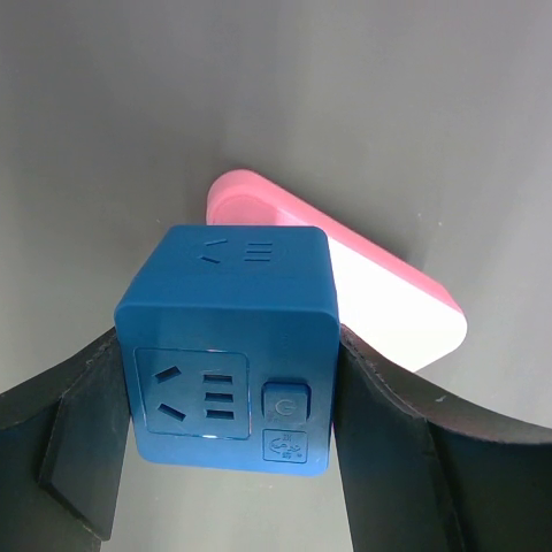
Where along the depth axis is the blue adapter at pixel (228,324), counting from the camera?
11.2cm from the camera.
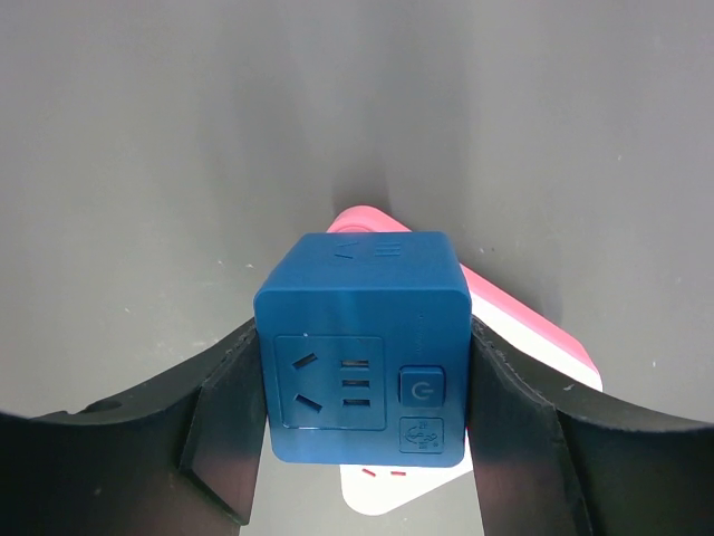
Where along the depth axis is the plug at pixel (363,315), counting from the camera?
11.4cm from the camera.
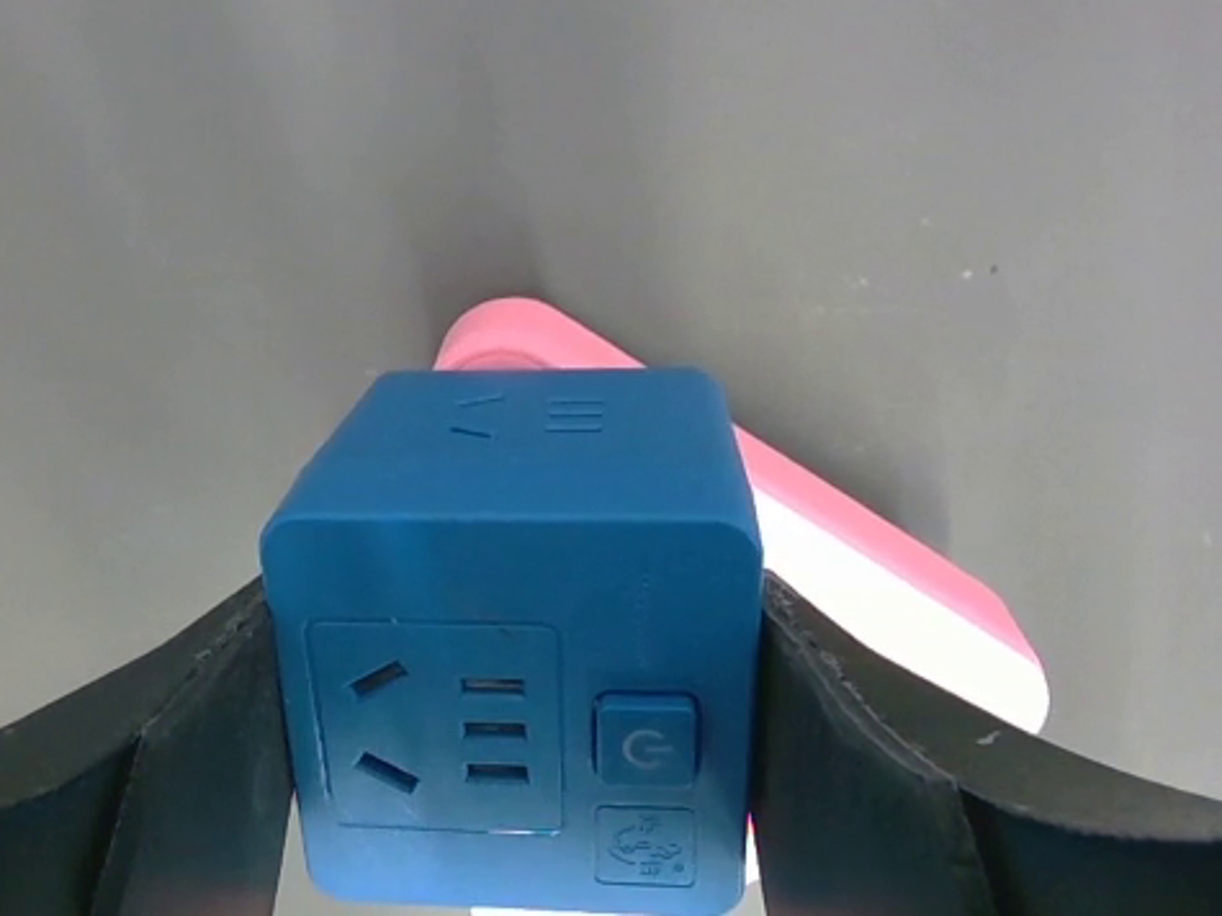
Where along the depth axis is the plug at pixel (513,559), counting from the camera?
11.4cm from the camera.
